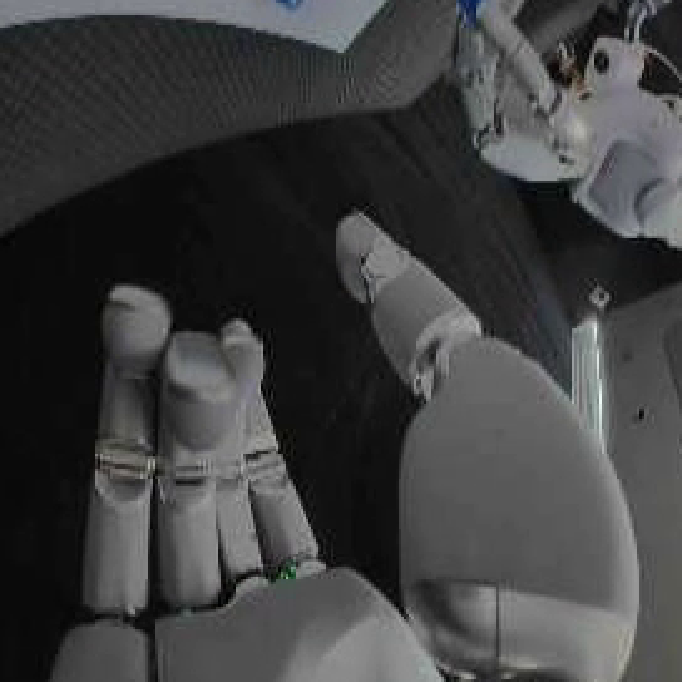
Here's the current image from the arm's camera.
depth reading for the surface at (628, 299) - 224.8cm
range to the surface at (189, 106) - 25.3cm
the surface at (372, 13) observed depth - 30.2cm
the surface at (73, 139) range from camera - 17.6cm
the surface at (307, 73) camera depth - 34.3cm
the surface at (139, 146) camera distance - 24.2cm
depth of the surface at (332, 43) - 31.3cm
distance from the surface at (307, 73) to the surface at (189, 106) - 15.1cm
